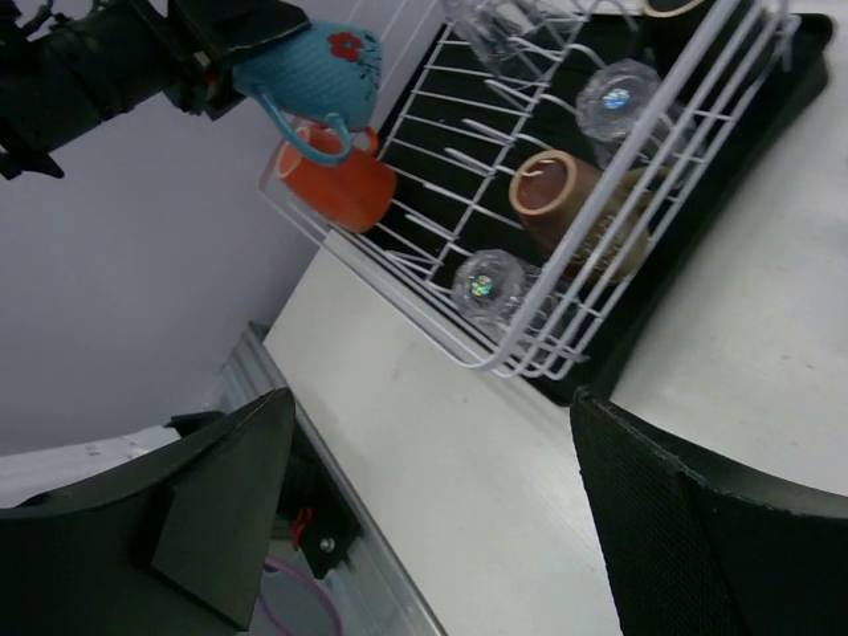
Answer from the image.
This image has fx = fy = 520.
(1) Assuming the lens faces north, is the dark brown cup at (664, 32) west or east of the orange mug at (351, 192)?
Options: east | west
Solution: east
(2) Sorting objects by depth in ascending order, with depth measured from the camera, which comes last, the dark brown cup at (664, 32) or the orange mug at (351, 192)?
Options: the orange mug | the dark brown cup
Solution: the orange mug
(3) Nudge the dark brown cup at (664, 32) a little leftward in the picture: are the orange mug at (351, 192) and the dark brown cup at (664, 32) then further apart or closer together?
Options: closer together | further apart
Solution: closer together
(4) To bring the camera into contact with one of the dark brown cup at (664, 32) or the orange mug at (351, 192), which needs more travel?
Options: the dark brown cup | the orange mug
Solution: the orange mug
(5) Moving your eyes upward from the bottom of the picture, which do you hit first: the dark brown cup at (664, 32) or the orange mug at (351, 192)?
Options: the dark brown cup | the orange mug
Solution: the orange mug
